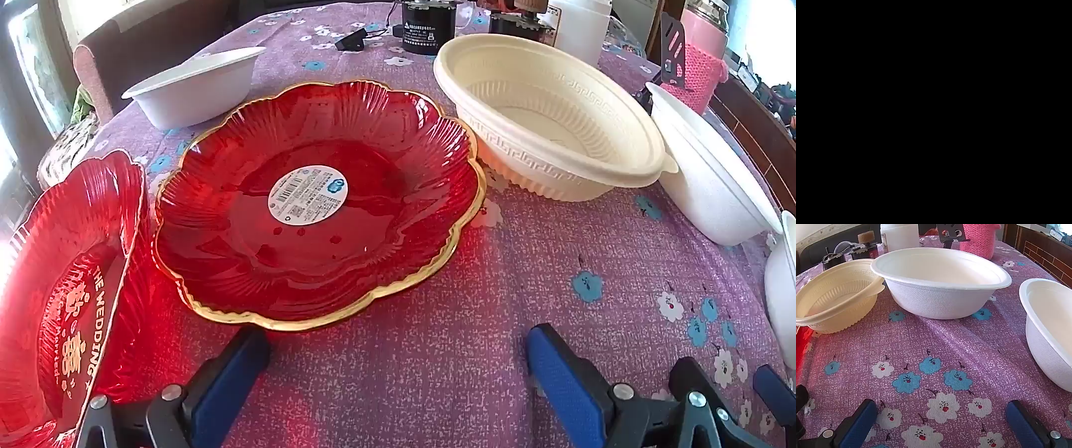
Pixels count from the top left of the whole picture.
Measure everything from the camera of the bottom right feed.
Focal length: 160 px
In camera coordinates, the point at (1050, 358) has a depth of 9.3cm.
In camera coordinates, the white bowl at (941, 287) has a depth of 10.5cm.
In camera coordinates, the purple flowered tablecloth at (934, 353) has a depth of 13.7cm.
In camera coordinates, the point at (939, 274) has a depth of 19.3cm.
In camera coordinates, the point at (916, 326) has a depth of 16.1cm.
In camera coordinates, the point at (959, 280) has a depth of 18.8cm.
